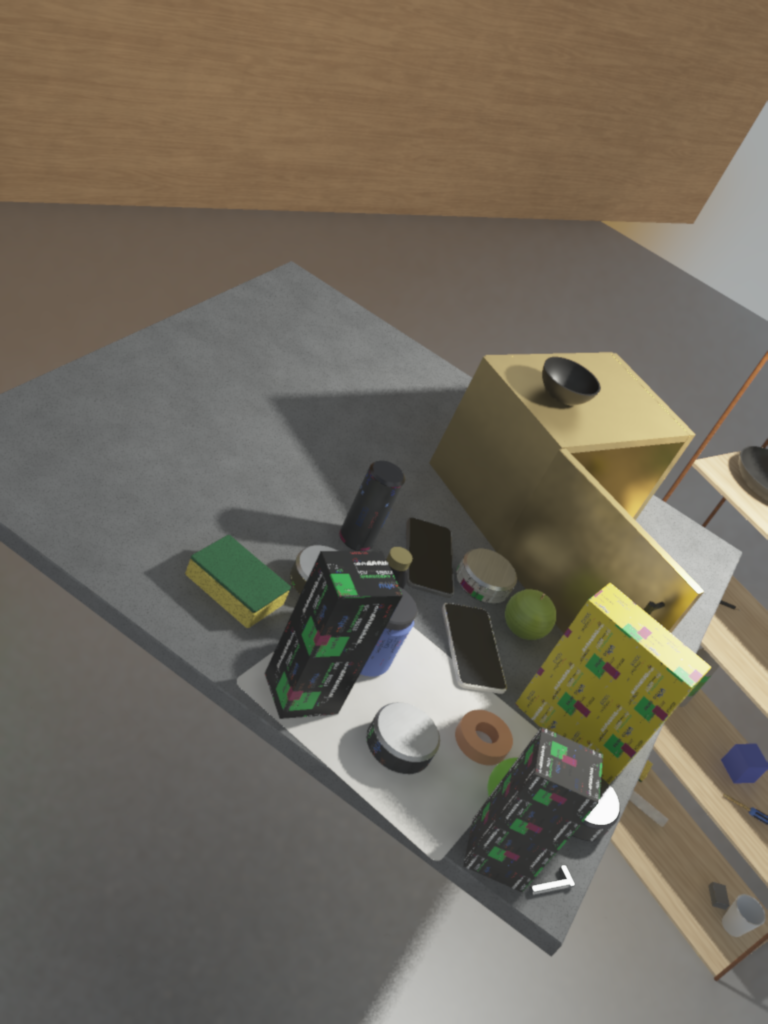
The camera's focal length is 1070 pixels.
Please compute the straight-line distance between the spot at (568, 683) and the can at (486, 576). Tell me briefly.
Best guess: 0.24 meters.
Please compute the straight-line distance between the bowl at (569, 381) and the phone at (473, 648). Tell me briefly.
Best guess: 0.46 meters.
Please compute the straight-line distance between the spot at (78, 686) and the spot at (77, 100). Tell me briefly.
Best guess: 2.13 meters.
